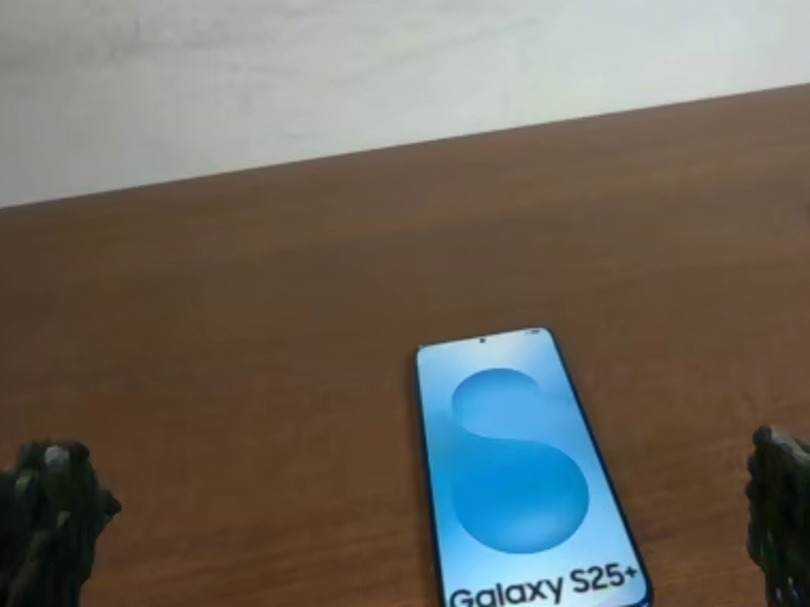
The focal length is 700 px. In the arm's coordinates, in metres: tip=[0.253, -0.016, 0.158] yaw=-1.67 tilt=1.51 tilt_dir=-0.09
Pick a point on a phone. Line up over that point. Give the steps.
Phone: pixel (536, 546)
Going straight down, the gripper lands: below the image
Error right in the image ≈ 0.024 m
Error up in the image ≈ 0.107 m
Image right, in the arm's axes = (cos(yaw), sin(yaw)) = (cos(-1.67), sin(-1.67)) = (-0.099, -0.995)
Image up, in the arm's axes = (-sin(yaw), cos(yaw)) = (0.995, -0.099)
Move = error right * image right + error up * image up = 0.024 * (-0.099, -0.995) + 0.107 * (0.995, -0.099) = (0.104, -0.034) m
New position = tip + move = (0.253, -0.016) + (0.104, -0.034) = (0.357, -0.050) m
Distance to move = sqrt(0.104^2 + (-0.034)^2) = 0.109 m
Lined up before moving (within 0.02 m)? 0.109 >= 0.02, so no
